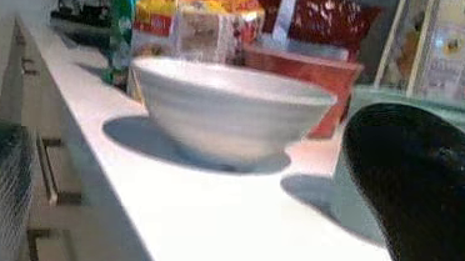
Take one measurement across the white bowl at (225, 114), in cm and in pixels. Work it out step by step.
True span ≈ 12.4 cm
Edge pixels: (143, 100), (309, 130)
Apparent span = √((309 - 143)² + (130 - 100)²) = 169 px
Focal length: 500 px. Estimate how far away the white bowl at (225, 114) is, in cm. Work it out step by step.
Distance = focal length × true span / apparent span = 500 × 12.4 / 169 = 36.7 cm
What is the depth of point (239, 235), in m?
0.270
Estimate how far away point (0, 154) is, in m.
0.083
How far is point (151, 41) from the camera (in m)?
0.567
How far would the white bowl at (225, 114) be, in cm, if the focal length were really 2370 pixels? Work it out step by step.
Distance = focal length × true span / apparent span = 2370 × 12.4 / 169 = 173.9 cm
